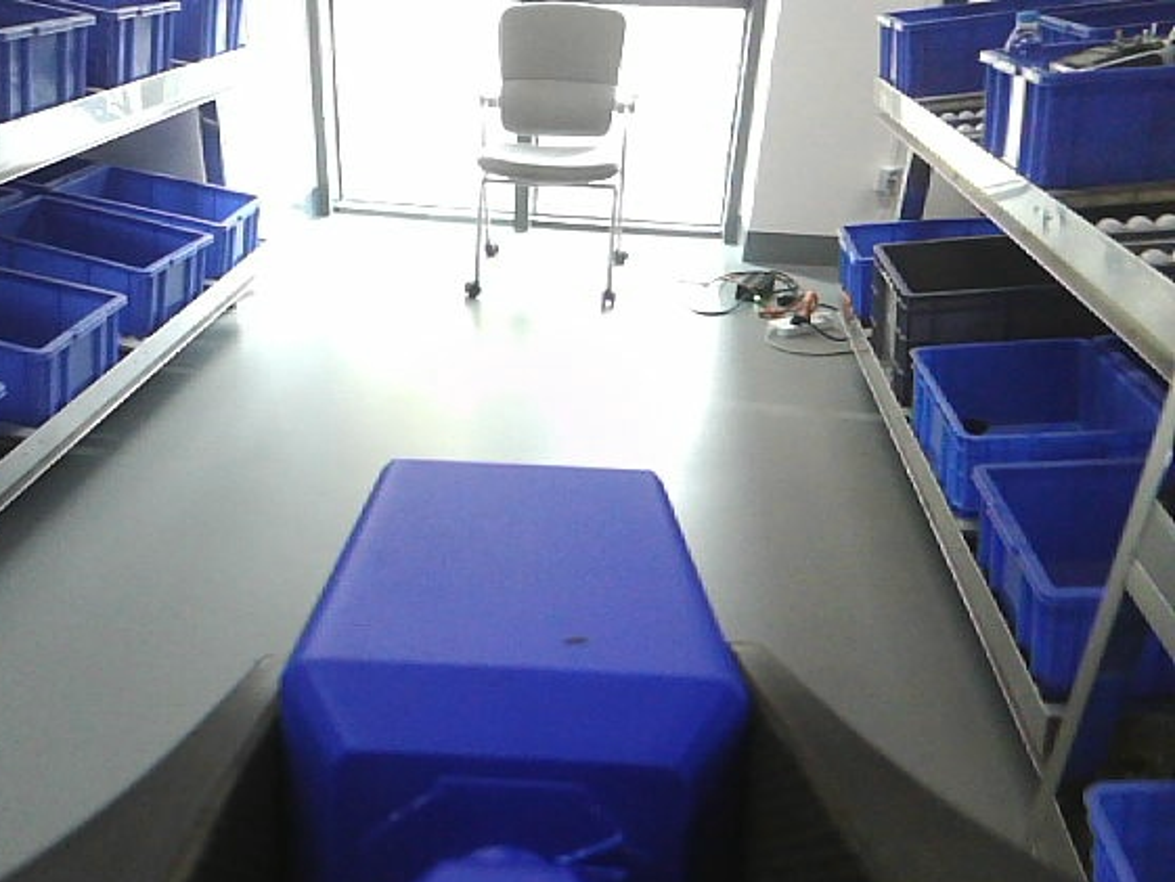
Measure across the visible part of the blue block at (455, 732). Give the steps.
Real span ≈ 4.4 cm
Edge pixels: (283, 732), (746, 732)
Apparent span = 746 − 283 = 463 px
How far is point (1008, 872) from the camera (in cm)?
7.4
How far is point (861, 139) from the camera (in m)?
3.70
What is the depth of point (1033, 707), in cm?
134.6
